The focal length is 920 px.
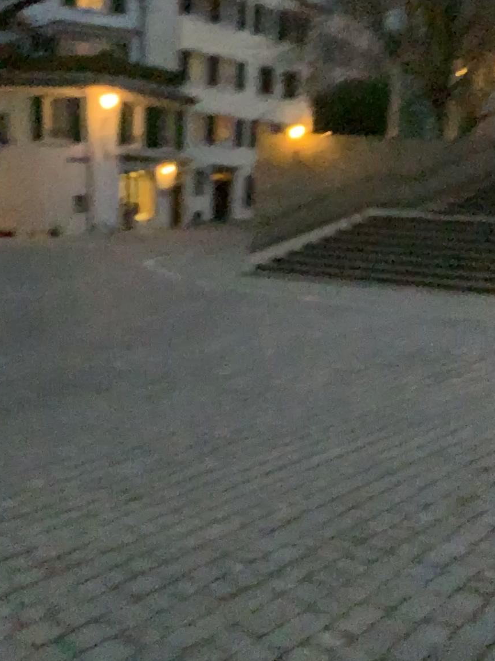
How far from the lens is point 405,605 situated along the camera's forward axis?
319 cm

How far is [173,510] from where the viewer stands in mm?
4177

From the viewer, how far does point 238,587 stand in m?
3.31

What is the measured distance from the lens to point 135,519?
4.04 metres

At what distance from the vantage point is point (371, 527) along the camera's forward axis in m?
4.00

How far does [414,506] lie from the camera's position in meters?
4.32

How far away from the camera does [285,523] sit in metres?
4.04

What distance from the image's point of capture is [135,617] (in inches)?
119
